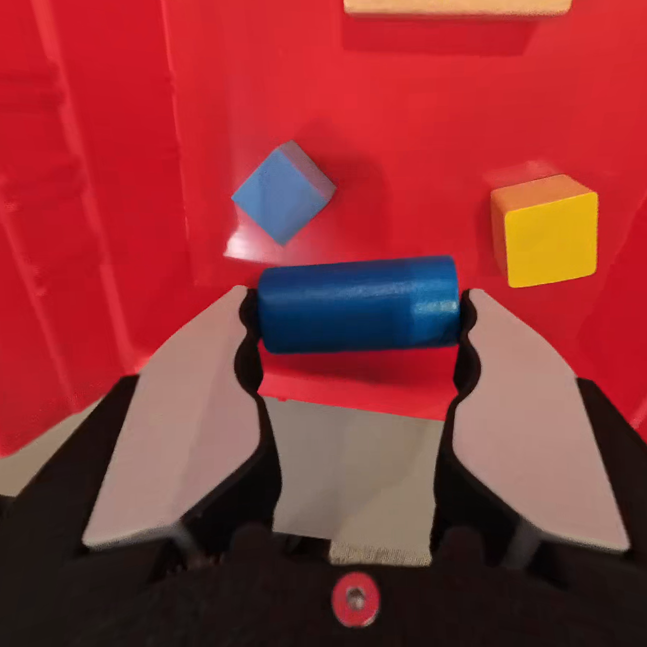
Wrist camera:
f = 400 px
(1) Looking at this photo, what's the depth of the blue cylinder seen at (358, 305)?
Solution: approx. 0.118 meters
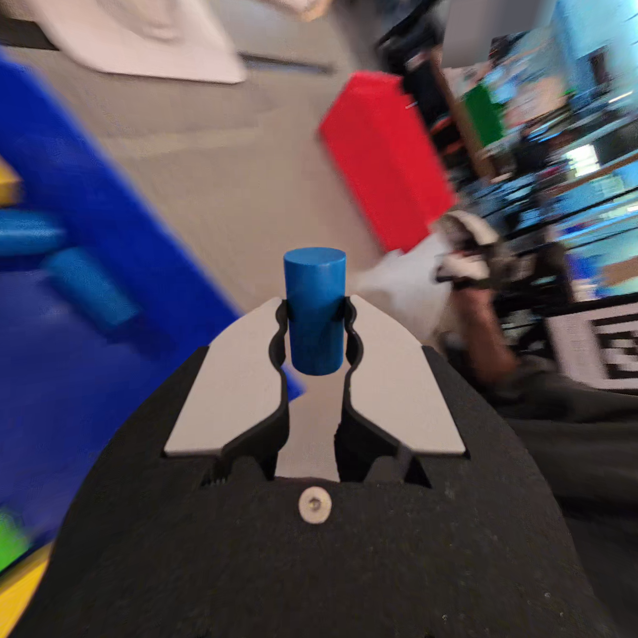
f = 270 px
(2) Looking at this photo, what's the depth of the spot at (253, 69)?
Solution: approx. 0.414 meters
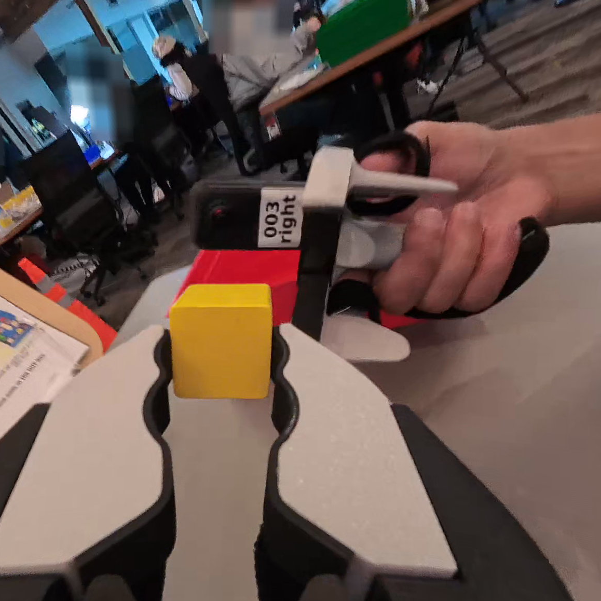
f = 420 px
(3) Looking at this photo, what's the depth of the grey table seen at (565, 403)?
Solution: approx. 0.333 meters
